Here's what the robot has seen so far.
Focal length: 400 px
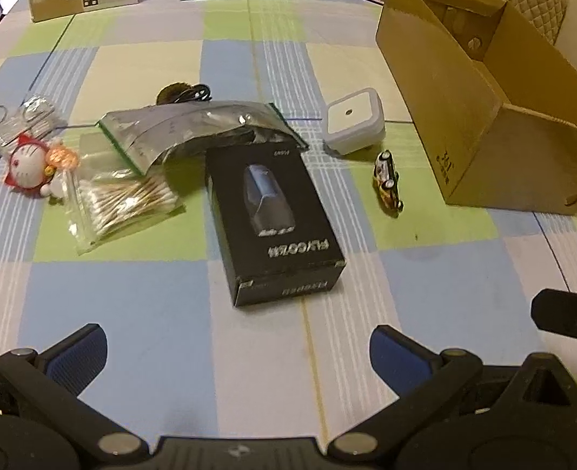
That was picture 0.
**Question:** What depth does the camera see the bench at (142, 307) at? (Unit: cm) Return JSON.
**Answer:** {"result_cm": 27.8}

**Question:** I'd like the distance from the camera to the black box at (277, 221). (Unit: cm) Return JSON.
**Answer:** {"result_cm": 28.7}

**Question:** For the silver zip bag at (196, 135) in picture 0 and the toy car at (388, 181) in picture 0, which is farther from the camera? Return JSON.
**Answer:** {"result": "toy car"}

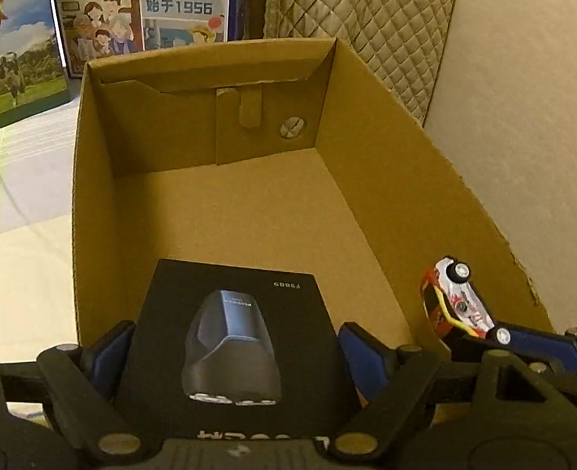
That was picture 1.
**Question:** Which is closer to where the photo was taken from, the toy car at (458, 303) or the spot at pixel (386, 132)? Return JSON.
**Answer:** {"result": "toy car at (458, 303)"}

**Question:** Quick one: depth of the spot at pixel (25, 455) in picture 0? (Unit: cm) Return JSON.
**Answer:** {"result_cm": 4.7}

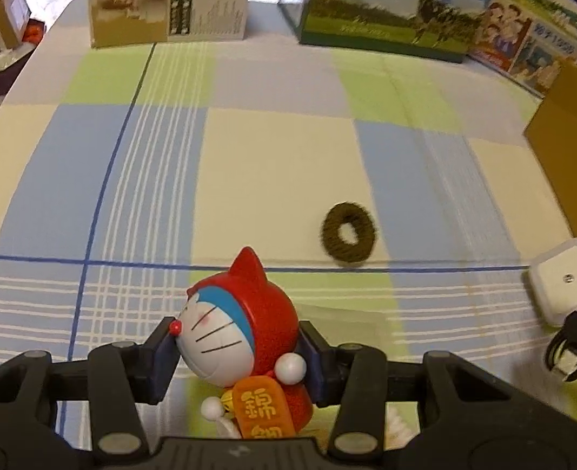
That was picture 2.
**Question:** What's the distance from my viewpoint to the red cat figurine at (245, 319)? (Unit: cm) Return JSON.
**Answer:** {"result_cm": 12.4}

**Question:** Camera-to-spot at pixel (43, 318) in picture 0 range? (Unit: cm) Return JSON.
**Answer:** {"result_cm": 25.6}

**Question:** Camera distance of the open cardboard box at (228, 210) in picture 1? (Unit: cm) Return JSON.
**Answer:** {"result_cm": 34.9}

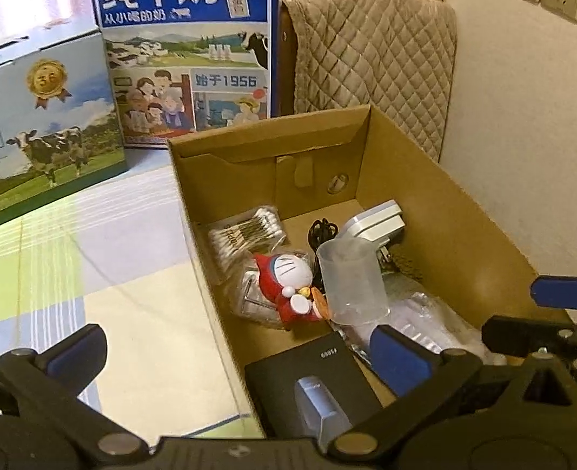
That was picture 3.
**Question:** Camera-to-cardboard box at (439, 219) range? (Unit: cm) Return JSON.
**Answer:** {"result_cm": 34.0}

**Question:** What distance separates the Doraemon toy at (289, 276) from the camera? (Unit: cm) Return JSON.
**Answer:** {"result_cm": 31.8}

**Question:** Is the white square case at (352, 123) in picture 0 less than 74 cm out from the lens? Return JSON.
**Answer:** {"result": true}

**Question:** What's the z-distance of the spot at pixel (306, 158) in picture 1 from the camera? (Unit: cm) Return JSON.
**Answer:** {"result_cm": 40.2}

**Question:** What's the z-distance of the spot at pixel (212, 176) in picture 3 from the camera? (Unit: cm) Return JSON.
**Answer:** {"result_cm": 37.5}

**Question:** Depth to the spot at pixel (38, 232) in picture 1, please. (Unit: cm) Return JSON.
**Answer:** {"result_cm": 30.5}

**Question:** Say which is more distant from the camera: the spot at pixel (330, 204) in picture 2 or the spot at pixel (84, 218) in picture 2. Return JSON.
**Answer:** {"result": "spot at pixel (330, 204) in picture 2"}

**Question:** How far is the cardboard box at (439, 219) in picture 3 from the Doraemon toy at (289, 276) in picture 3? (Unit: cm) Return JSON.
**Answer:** {"result_cm": 14.3}

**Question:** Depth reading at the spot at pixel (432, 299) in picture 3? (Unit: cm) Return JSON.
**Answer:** {"result_cm": 31.7}

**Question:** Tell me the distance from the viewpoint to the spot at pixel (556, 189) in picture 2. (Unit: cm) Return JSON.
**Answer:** {"result_cm": 40.3}

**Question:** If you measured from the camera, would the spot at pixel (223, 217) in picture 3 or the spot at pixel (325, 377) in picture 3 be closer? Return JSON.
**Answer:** {"result": "spot at pixel (325, 377) in picture 3"}

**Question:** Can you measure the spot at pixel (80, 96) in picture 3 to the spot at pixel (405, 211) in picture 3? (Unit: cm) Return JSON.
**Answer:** {"result_cm": 37.3}

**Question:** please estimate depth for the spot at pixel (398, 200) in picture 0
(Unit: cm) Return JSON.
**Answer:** {"result_cm": 37.0}

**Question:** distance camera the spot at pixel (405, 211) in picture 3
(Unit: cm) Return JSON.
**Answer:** {"result_cm": 38.9}

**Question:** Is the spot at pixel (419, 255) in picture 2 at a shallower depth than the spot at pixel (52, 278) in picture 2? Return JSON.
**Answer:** {"result": false}

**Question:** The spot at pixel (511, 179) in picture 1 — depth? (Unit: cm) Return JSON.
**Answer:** {"result_cm": 66.7}

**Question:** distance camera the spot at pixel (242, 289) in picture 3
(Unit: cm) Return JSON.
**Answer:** {"result_cm": 34.6}

